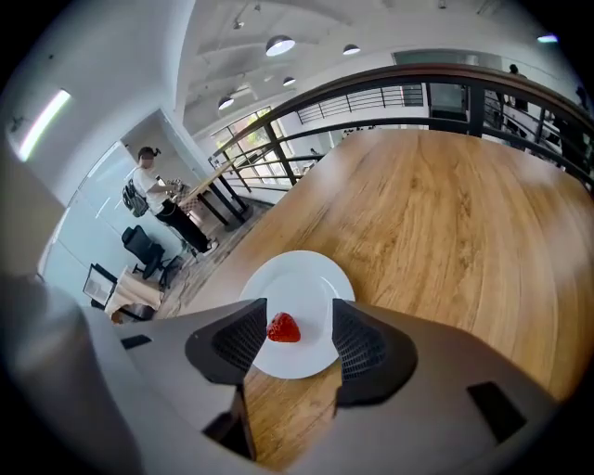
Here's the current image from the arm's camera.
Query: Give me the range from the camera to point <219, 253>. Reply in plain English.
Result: Around 65.5 inches.
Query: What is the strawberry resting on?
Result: The strawberry is on a white plate.
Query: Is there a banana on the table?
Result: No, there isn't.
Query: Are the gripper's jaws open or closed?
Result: The gripper's jaws are open.
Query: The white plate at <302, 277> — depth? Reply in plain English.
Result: 7.5 inches from the camera.
